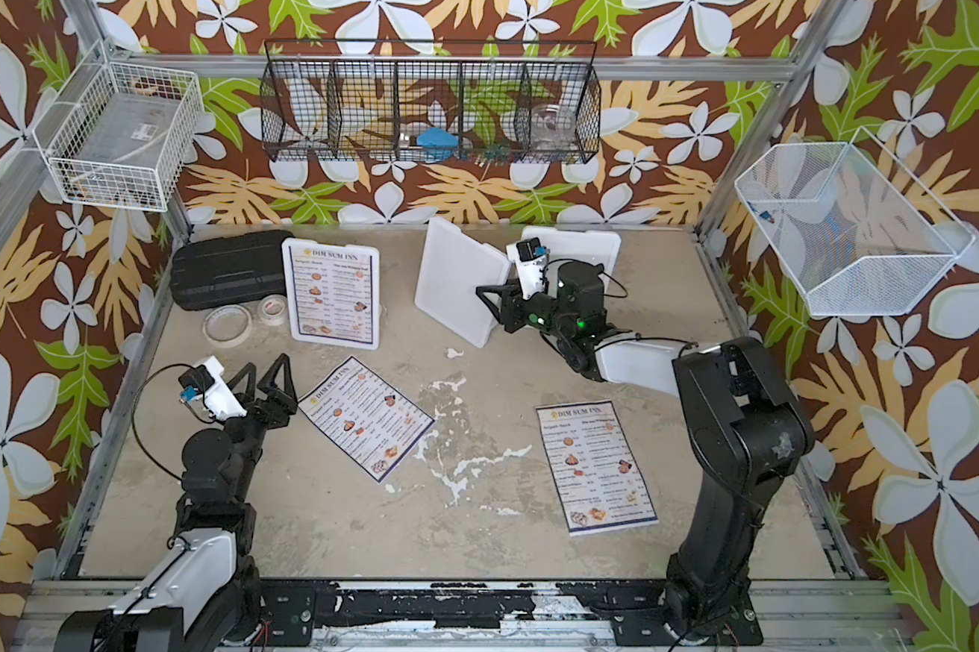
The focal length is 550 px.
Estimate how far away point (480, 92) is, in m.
0.97
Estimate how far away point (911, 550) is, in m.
0.74
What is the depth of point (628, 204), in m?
1.23
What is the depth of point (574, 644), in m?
0.74
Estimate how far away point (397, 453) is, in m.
0.91
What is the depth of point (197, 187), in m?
1.19
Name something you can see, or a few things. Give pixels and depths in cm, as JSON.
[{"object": "black base rail", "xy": [283, 613], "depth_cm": 75.5}, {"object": "white mesh basket", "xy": [852, 231], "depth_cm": 84.1}, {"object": "black wire basket", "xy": [336, 99], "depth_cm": 98.5}, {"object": "black plastic case", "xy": [208, 272], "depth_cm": 106.8}, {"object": "blue object in basket", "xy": [437, 143], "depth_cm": 95.8}, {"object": "white wire basket", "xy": [119, 134], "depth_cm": 86.3}]
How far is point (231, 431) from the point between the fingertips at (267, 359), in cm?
12.8
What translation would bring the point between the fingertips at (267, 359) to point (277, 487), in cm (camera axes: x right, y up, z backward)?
-0.2, -21.7, -6.5
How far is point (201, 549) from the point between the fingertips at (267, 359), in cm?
29.4
